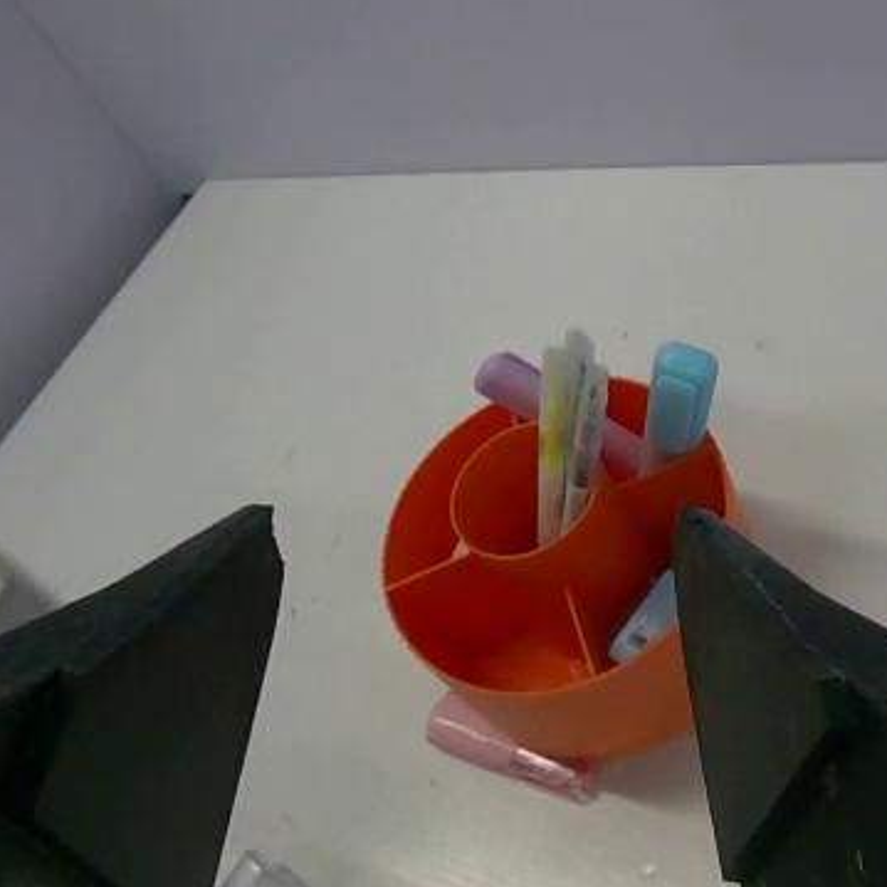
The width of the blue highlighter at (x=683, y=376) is 0.023 meters.
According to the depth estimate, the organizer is 0.420 meters from the camera.
